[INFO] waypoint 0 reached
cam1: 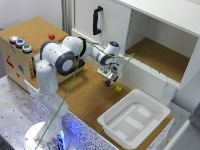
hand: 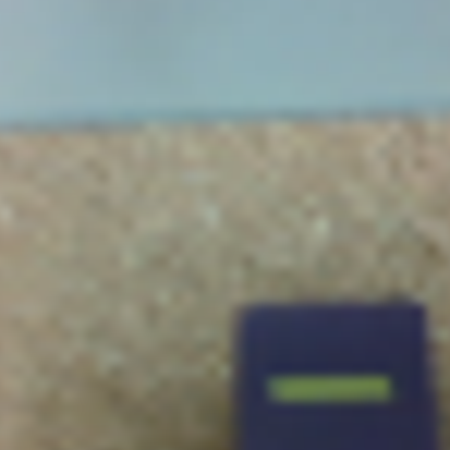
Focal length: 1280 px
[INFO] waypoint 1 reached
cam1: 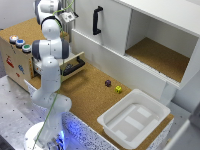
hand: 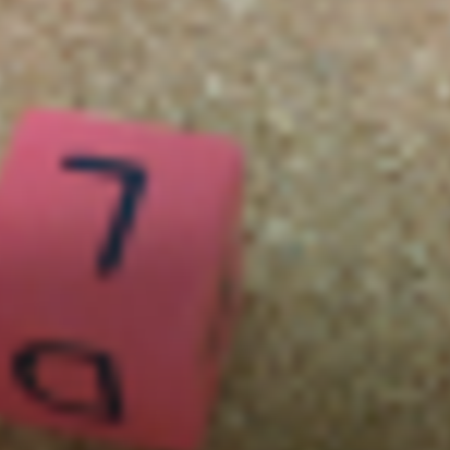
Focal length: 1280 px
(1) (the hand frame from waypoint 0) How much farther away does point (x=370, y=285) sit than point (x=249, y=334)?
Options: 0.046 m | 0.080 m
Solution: 0.046 m
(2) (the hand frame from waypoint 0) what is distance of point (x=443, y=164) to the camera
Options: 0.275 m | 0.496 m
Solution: 0.275 m
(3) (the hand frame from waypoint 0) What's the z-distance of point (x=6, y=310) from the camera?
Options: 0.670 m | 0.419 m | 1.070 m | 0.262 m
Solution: 0.262 m
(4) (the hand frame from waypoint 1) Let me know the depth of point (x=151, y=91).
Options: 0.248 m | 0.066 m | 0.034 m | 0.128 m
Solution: 0.248 m
